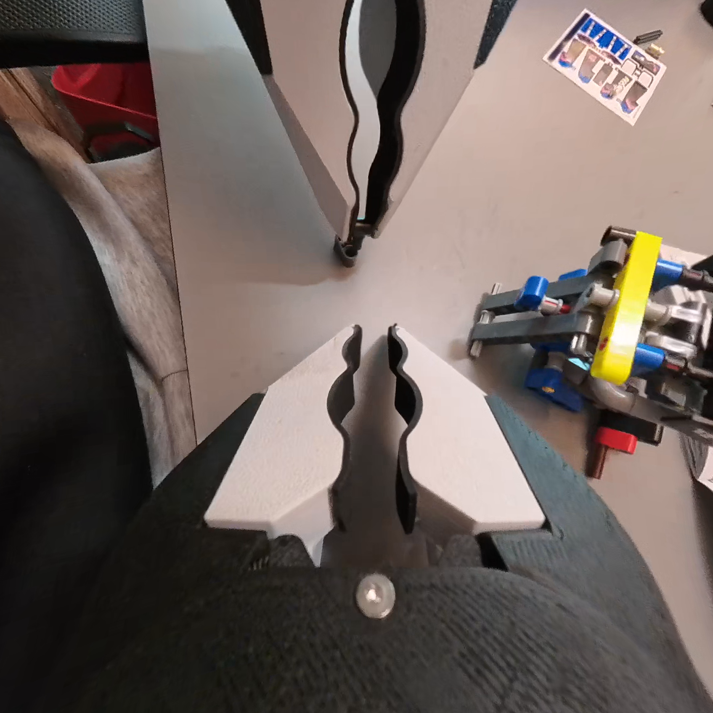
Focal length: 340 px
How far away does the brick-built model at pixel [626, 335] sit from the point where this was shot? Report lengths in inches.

4.0 inches

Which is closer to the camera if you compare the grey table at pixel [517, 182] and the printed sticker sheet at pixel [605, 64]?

the grey table

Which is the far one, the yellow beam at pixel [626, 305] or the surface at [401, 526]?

the surface at [401, 526]

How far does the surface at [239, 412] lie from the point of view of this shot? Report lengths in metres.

0.089 metres

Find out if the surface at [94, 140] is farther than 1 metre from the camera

no

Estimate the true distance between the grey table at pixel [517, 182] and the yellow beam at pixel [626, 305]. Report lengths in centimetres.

12.6 centimetres

